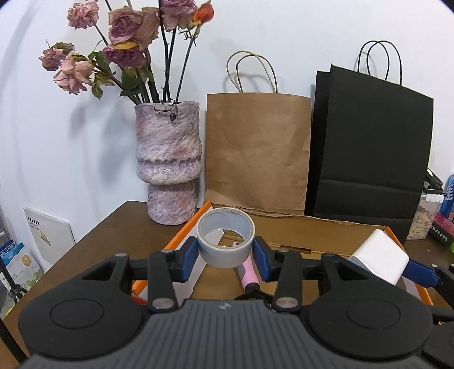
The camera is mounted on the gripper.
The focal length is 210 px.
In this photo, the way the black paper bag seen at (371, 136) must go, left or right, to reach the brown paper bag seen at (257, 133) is left.
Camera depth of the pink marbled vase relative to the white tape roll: farther.
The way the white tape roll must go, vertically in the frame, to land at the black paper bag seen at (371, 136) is up.
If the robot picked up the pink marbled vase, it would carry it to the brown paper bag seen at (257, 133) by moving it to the right in the frame.
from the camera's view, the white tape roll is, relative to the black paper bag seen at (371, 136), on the left.
